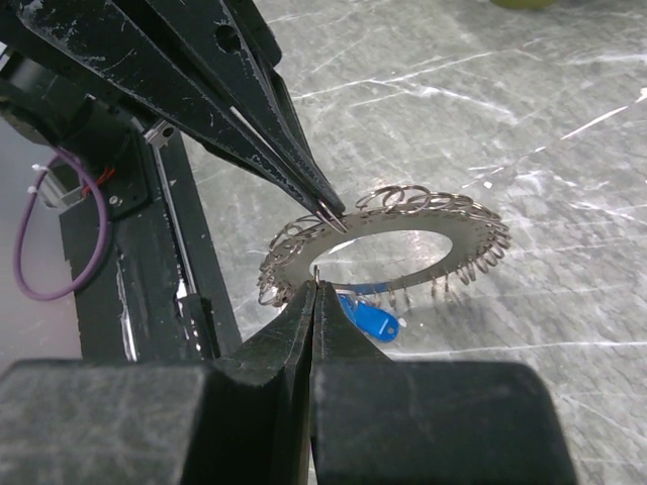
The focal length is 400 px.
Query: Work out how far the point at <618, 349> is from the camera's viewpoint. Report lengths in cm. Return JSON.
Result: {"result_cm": 27.9}
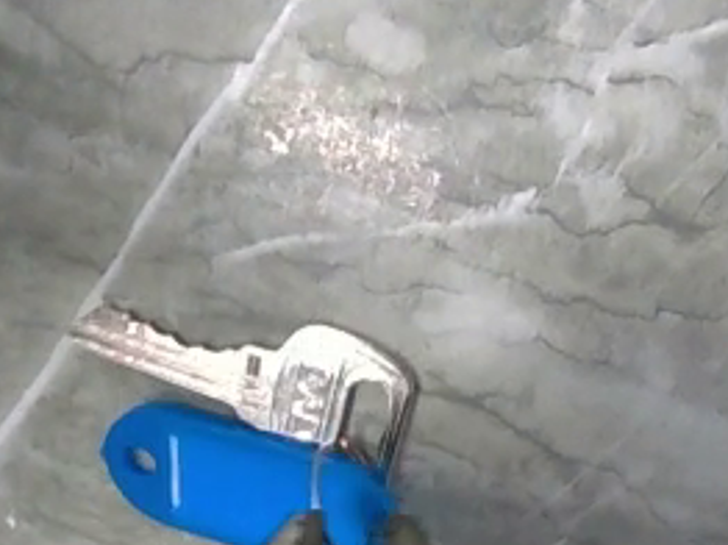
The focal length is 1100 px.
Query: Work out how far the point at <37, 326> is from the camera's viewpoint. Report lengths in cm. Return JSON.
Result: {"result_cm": 17.1}
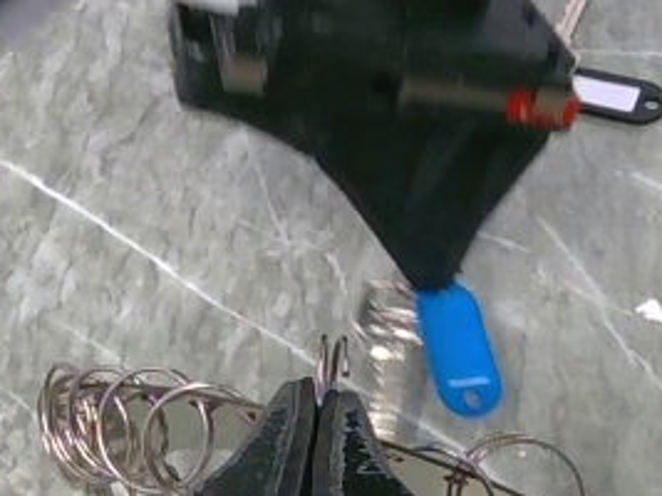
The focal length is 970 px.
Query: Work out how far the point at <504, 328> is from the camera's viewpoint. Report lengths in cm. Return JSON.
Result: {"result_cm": 34.4}
